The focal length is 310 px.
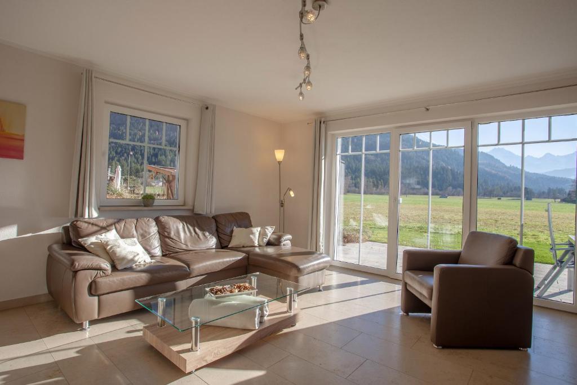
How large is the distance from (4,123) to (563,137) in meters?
5.91

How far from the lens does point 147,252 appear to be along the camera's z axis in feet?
12.0

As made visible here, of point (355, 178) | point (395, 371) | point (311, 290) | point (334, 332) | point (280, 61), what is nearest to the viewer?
point (395, 371)

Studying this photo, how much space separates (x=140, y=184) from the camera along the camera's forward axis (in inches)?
164

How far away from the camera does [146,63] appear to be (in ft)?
11.4

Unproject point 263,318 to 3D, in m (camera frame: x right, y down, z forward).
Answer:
(-0.21, 1.04, 2.58)

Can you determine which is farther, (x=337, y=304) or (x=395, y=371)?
(x=337, y=304)

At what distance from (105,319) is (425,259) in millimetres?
3266

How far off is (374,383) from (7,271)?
3.52 metres

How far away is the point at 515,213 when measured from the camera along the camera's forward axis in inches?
150

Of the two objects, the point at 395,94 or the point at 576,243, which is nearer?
the point at 576,243

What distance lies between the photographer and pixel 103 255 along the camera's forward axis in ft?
9.95

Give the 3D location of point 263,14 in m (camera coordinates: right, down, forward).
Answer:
(-0.20, -1.40, 2.46)

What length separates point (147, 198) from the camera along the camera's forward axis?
4074mm

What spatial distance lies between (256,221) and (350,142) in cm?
215

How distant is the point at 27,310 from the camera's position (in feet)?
9.95

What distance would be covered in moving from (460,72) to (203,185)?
356 centimetres

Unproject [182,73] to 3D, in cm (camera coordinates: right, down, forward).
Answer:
(-127, -143, 375)

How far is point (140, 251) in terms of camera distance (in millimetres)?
3270

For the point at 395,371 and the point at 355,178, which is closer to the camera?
the point at 395,371

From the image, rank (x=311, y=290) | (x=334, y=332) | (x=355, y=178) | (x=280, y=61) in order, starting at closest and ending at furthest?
(x=334, y=332) < (x=280, y=61) < (x=311, y=290) < (x=355, y=178)

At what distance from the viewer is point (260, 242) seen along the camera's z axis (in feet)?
14.7

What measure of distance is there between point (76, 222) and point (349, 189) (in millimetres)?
3797
